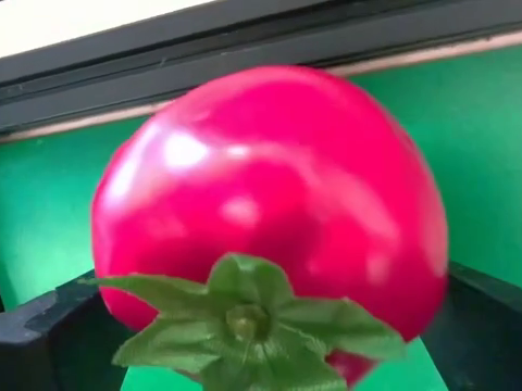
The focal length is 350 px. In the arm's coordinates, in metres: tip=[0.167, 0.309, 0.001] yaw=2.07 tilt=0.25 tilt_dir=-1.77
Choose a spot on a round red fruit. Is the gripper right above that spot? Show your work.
Round red fruit: pixel (270, 212)
Where the gripper would land: (278, 260)
Gap right in the image ~ 0.004 m
Gap up in the image ~ 0.025 m
Image right, in the arm's axes = (cos(yaw), sin(yaw)) = (cos(2.07), sin(2.07)) = (-0.479, 0.878)
Image up, in the arm's axes = (-sin(yaw), cos(yaw)) = (-0.878, -0.479)
Move = gap right * image right + gap up * image up = 0.004 * (-0.479, 0.878) + 0.025 * (-0.878, -0.479) = (-0.024, -0.008) m
Target = tip + move = (0.167, 0.309) + (-0.024, -0.008) = (0.143, 0.301) m
Distance to move = sqrt((-0.024)**2 + (-0.008)**2) = 0.025 m
Lined up (within 0.02 m)? 0.025 >= 0.02, so no
